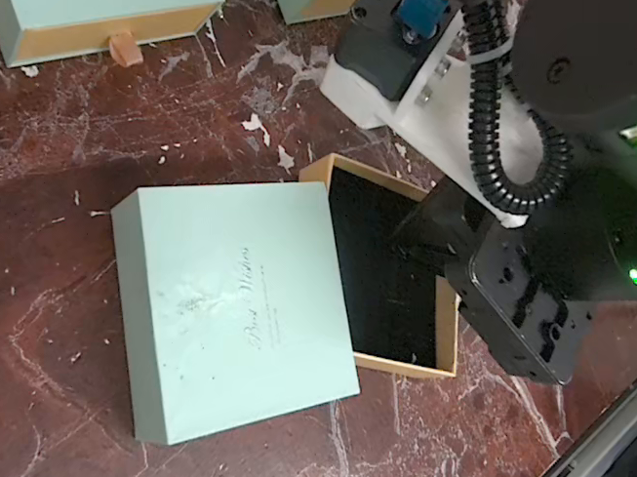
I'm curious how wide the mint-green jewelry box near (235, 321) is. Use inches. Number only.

3.7

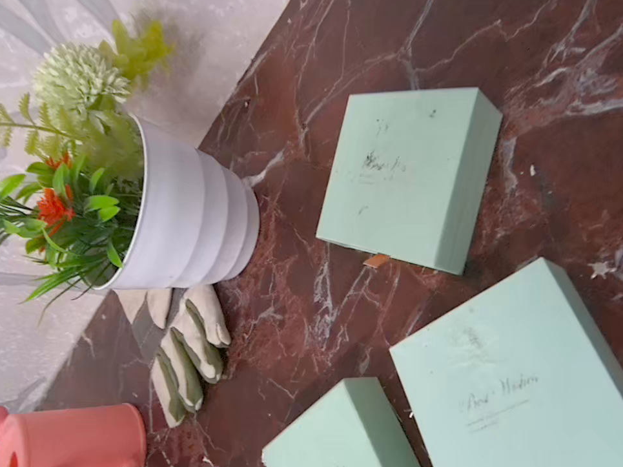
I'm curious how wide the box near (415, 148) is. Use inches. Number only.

3.8

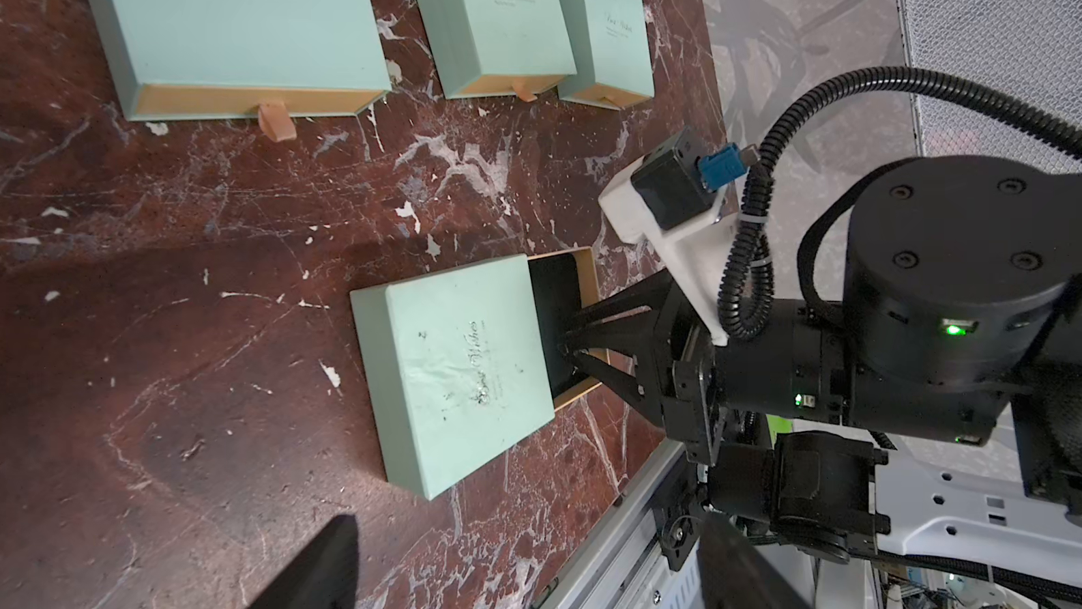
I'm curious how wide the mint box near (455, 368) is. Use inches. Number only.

3.8

